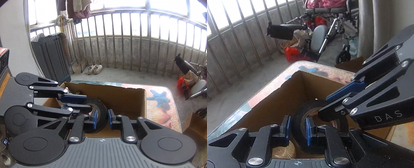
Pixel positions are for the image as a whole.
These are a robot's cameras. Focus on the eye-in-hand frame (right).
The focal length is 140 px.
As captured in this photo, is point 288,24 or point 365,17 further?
point 288,24

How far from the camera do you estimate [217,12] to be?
41.77 inches

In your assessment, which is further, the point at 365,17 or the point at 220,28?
the point at 220,28

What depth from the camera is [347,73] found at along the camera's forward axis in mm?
435

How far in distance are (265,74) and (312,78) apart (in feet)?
4.031

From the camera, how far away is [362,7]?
3.017 ft

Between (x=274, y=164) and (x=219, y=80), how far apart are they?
1584 millimetres

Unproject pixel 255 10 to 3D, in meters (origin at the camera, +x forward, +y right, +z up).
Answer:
(1.321, -0.571, 0.790)

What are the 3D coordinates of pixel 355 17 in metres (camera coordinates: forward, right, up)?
(1.054, 0.374, 0.541)

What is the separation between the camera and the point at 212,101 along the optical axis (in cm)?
121.1

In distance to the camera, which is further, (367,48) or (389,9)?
(367,48)

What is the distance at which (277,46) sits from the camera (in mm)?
1681

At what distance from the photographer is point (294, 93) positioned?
0.981 feet

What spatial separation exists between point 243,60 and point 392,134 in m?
1.540

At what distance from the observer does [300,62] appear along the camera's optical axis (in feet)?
1.739

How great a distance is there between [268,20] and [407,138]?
63.94 inches

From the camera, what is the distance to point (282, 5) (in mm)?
1504
